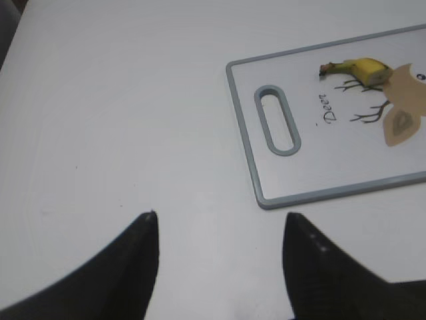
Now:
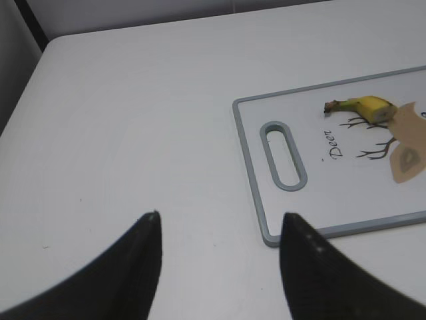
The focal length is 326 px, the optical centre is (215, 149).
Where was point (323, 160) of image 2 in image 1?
[317, 124]
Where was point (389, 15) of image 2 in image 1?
out of view
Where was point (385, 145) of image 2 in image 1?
[379, 108]
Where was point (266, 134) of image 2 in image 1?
[260, 98]
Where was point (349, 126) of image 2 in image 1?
[344, 89]
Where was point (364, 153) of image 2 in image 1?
[358, 117]
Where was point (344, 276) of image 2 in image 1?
on the gripper
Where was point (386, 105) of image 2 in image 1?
[382, 67]
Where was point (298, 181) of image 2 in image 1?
[292, 146]
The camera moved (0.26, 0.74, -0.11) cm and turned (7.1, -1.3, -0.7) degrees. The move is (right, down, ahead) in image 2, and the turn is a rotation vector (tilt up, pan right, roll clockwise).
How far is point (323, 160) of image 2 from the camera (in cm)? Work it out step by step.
Match in image 1: (317, 124)
Lens distortion: small
With the camera's turn undone = (317, 124) rotated by (-7.1, 1.3, 0.7) degrees = (325, 166)
Parallax in y = 166 - 160 = 6 px, too small to triangulate
Depth: about 40.1 cm
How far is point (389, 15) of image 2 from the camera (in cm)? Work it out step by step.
Match in image 1: out of view, so can't triangulate
Depth: about 59.0 cm
